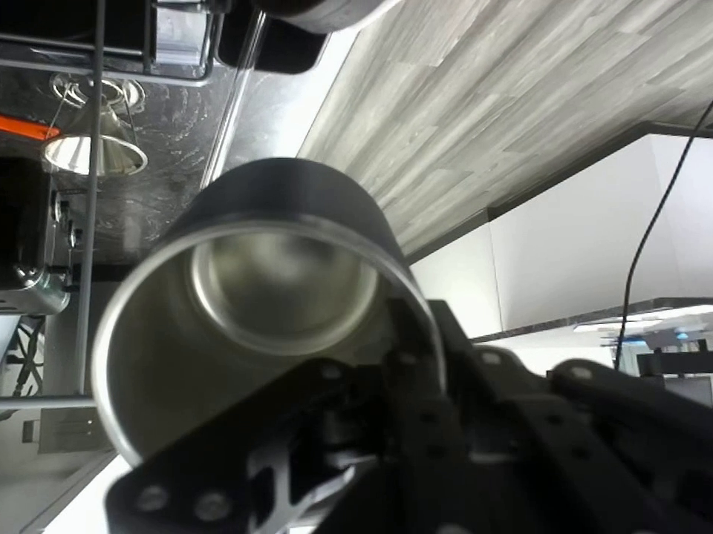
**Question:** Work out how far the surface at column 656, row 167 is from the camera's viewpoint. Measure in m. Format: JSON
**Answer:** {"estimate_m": 2.490}

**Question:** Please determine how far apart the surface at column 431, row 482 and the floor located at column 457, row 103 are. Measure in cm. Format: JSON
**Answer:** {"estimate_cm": 243.8}

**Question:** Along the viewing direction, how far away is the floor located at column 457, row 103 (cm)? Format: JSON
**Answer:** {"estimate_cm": 236.8}

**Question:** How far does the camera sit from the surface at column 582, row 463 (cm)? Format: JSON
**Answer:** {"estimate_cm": 8.7}

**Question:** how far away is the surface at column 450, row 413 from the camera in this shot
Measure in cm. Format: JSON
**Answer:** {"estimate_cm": 10.1}

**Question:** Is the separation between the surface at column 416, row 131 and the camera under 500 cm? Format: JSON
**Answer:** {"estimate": true}

